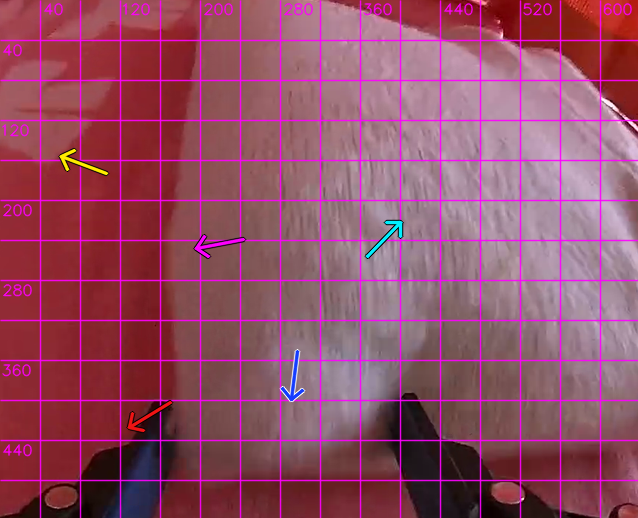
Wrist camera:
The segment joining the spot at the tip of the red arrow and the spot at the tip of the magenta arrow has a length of 5.7 cm.
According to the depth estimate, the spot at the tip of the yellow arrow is 17.9 cm from the camera.
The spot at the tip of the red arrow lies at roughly 11.7 cm from the camera.
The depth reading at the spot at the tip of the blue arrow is 9.5 cm.
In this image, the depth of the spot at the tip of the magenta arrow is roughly 11.0 cm.
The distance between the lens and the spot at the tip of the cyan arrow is 11.2 cm.
